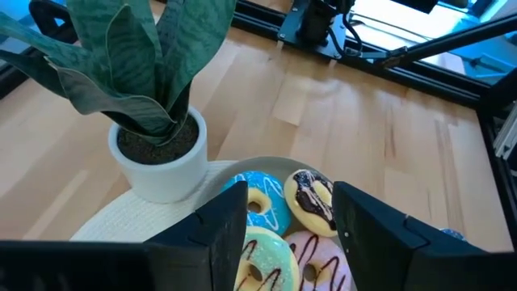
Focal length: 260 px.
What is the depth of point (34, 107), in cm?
35.5
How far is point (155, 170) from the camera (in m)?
0.25
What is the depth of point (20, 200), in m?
0.29
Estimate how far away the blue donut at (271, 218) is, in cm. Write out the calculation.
Physical size: about 8.3 cm
Edges: (241, 173), (284, 232)
Size in the image = sqrt((284 - 241)^2 + (232 - 173)^2) = 73 px
Depth = focal length * physical size / size in the image = 260 * 8.3 / 73 = 29.6 cm
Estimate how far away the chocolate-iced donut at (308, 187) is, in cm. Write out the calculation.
Physical size: about 7.2 cm
Edges: (306, 169), (311, 231)
Size in the image = sqrt((311 - 306)^2 + (231 - 169)^2) = 62 px
Depth = focal length * physical size / size in the image = 260 * 7.2 / 62 = 30.2 cm
